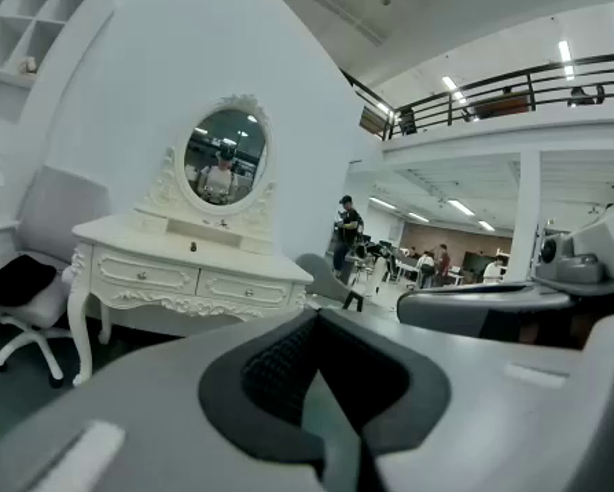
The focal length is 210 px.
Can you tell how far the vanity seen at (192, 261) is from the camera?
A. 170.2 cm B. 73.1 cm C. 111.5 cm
B

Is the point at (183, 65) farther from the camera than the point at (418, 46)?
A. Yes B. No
B

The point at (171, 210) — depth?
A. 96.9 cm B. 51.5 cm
A

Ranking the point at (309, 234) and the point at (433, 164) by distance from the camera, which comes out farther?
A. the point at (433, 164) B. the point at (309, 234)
A

